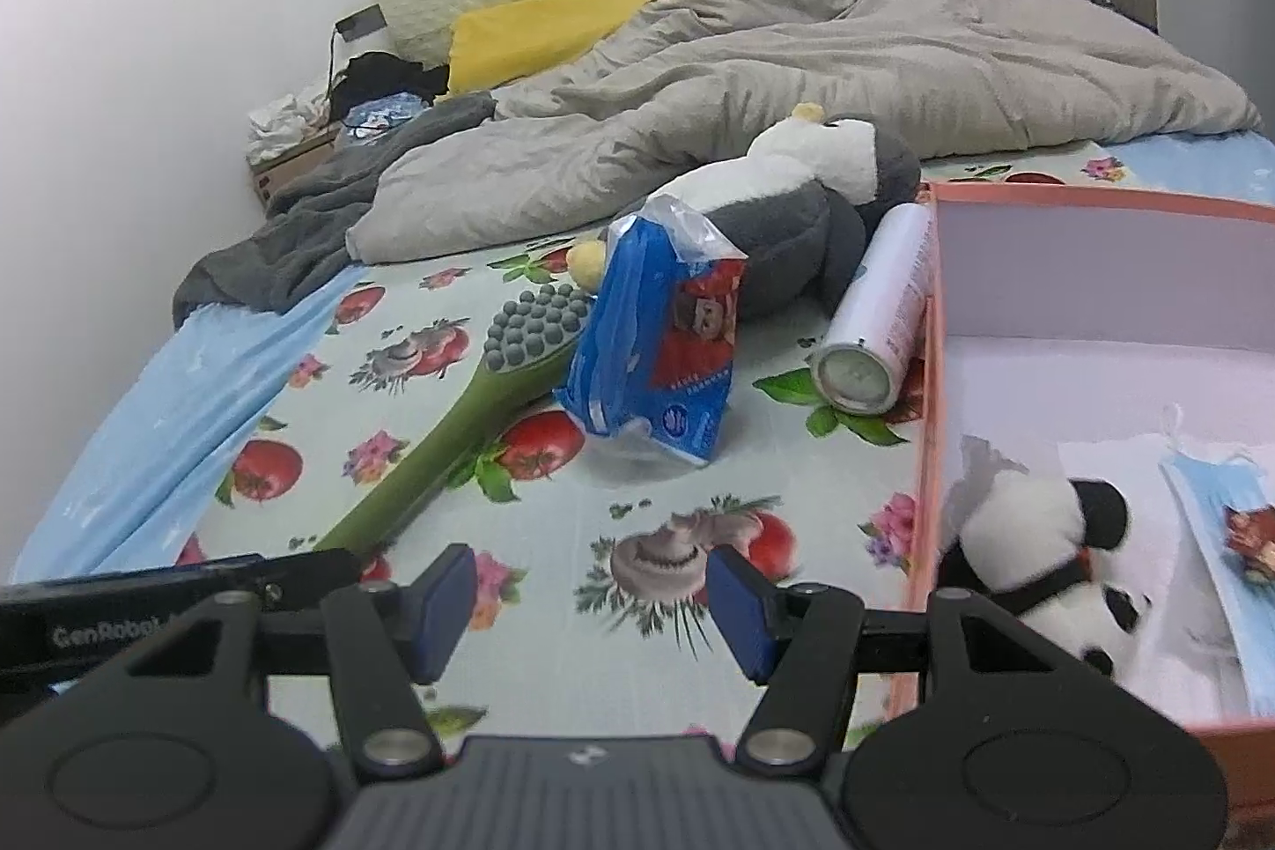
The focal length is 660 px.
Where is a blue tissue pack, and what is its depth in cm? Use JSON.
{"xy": [660, 334], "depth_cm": 38.6}
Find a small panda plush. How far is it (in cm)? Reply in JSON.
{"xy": [1039, 554], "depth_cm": 21.4}
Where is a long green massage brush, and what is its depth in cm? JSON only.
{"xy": [458, 431], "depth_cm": 46.6}
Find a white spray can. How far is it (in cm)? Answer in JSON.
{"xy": [880, 307], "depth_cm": 38.4}
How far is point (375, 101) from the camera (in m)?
1.67
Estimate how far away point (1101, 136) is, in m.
0.54
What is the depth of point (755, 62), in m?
0.66
